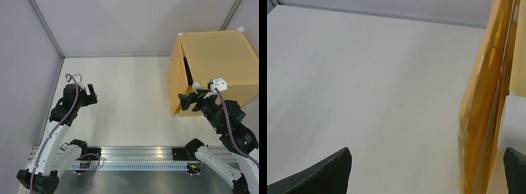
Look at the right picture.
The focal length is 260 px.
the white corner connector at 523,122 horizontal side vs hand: right
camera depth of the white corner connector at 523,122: 15.6 centimetres
